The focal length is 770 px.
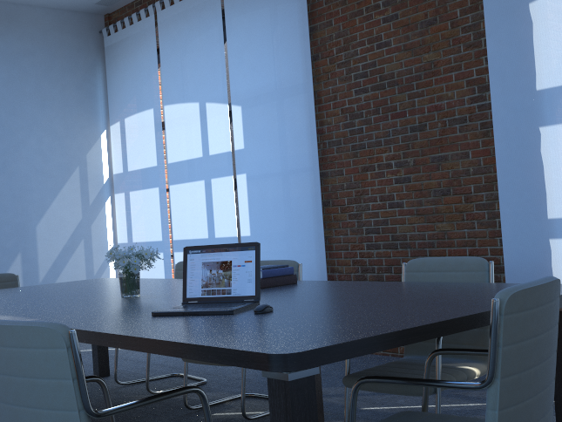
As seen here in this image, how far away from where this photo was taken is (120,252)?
430 cm

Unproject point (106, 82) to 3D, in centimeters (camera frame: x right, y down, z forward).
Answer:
(-223, -165, 986)

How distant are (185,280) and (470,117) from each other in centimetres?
303

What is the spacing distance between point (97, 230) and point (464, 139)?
5.40 meters

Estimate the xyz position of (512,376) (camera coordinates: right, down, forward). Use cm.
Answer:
(71, 50, 236)

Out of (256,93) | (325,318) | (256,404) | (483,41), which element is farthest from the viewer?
(256,93)

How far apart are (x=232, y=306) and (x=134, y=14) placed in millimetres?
6648

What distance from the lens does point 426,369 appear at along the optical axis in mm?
3025

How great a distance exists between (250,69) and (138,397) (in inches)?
136

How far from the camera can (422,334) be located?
245 cm

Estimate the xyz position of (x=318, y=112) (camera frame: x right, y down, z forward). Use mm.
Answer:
(338, -885, 6956)

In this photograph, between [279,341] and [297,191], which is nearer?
[279,341]

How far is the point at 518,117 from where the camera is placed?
17.5 ft

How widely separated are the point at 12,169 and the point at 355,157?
4447mm

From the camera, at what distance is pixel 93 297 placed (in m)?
4.55

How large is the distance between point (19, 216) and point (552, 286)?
758 cm

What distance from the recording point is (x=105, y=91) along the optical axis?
32.3 feet

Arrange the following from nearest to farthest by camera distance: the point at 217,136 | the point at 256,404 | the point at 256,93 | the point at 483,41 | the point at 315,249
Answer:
the point at 256,404 → the point at 483,41 → the point at 315,249 → the point at 256,93 → the point at 217,136

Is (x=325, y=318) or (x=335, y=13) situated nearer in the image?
(x=325, y=318)

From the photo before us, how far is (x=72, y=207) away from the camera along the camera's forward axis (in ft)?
31.0

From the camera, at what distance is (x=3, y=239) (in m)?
8.87

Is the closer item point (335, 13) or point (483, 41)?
point (483, 41)

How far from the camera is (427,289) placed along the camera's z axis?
358 centimetres
